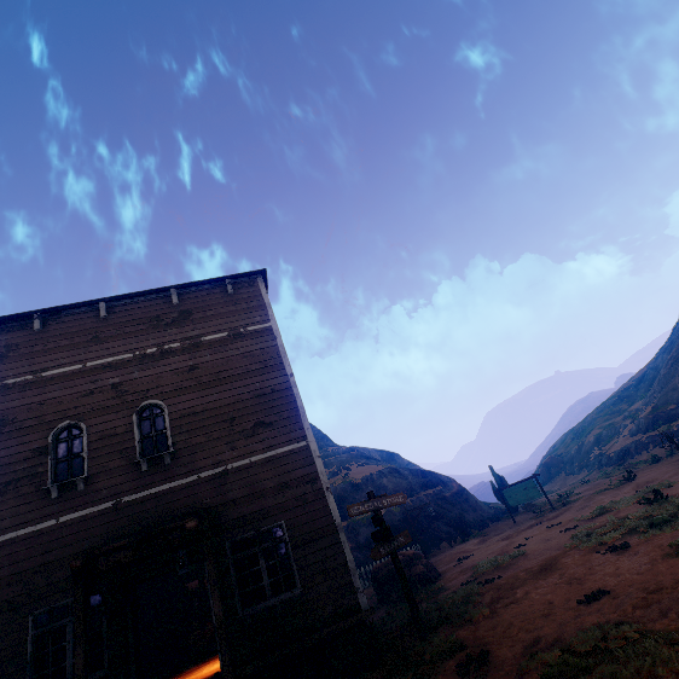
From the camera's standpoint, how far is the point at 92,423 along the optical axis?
10149 mm

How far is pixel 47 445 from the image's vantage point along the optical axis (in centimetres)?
974

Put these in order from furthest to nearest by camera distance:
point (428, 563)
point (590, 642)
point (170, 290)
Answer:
point (428, 563)
point (170, 290)
point (590, 642)

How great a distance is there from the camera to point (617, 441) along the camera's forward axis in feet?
136

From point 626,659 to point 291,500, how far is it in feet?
22.3

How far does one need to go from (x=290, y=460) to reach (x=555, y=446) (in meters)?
67.8

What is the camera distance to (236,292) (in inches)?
509

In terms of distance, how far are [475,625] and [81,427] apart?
10.5 m

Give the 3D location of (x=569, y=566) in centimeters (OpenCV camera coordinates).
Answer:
(605, 596, 1065)

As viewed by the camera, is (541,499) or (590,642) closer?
(590,642)

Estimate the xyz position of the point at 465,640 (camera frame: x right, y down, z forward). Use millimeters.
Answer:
(2458, 5917, 7942)

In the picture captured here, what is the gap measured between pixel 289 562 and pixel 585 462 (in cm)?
4831

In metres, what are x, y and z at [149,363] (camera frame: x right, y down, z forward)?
(-5.62, 0.68, 11.24)

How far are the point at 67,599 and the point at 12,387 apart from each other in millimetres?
5639

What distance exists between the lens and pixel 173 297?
40.6 feet

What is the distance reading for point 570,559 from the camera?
11.2 meters

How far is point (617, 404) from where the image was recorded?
2190 inches

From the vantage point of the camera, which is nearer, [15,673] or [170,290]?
[15,673]

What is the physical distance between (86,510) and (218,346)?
17.0ft

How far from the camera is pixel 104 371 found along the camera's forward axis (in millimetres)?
10910

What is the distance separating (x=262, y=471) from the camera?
400 inches

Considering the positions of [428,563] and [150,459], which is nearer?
[150,459]

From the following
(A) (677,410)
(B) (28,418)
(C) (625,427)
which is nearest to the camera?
(B) (28,418)
